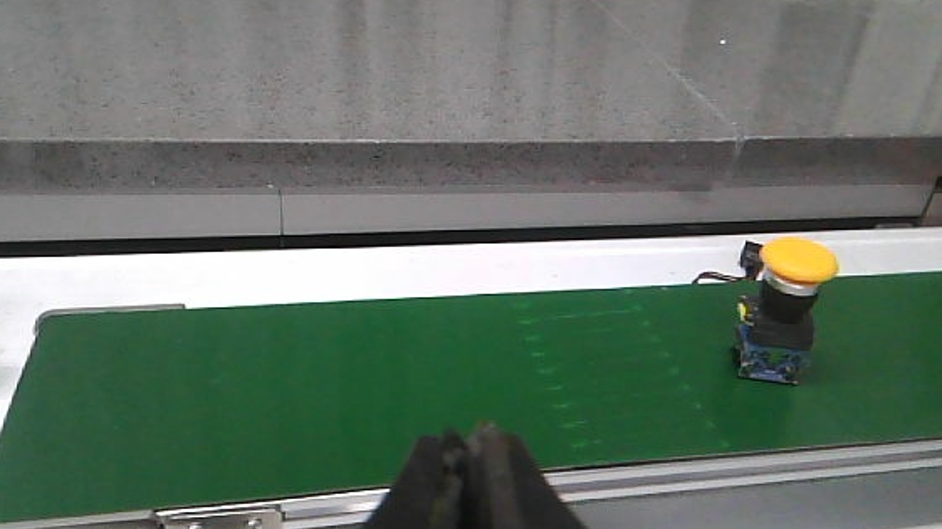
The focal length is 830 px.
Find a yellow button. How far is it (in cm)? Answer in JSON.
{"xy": [796, 261], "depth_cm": 44.5}
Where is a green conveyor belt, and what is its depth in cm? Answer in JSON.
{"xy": [163, 408], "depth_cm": 41.0}
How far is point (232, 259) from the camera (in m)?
0.65
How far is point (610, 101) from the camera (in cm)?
73.3
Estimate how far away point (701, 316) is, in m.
0.51
